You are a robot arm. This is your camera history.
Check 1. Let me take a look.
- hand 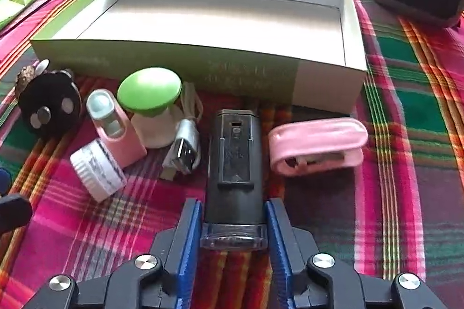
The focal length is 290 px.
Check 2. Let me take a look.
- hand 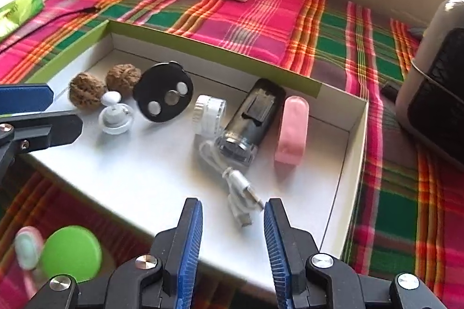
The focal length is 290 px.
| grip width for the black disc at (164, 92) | 4 centimeters. |
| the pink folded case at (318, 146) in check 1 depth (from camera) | 12 centimeters. |
